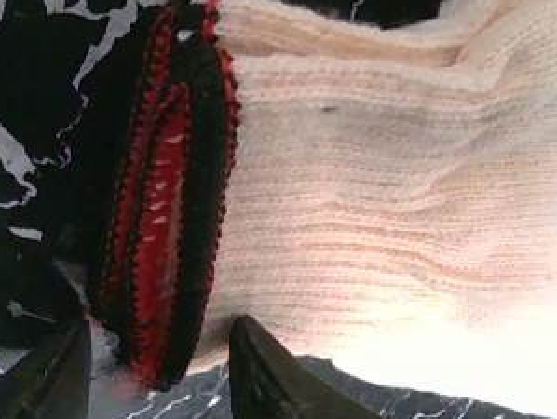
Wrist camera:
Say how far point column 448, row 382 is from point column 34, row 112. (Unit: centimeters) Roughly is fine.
12 centimeters
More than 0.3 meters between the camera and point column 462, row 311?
no
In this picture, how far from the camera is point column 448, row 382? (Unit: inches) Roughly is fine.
7 inches
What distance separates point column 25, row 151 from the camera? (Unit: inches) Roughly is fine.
5 inches
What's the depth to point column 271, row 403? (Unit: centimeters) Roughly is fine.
10 centimeters
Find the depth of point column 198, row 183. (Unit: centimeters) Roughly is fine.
12 centimeters
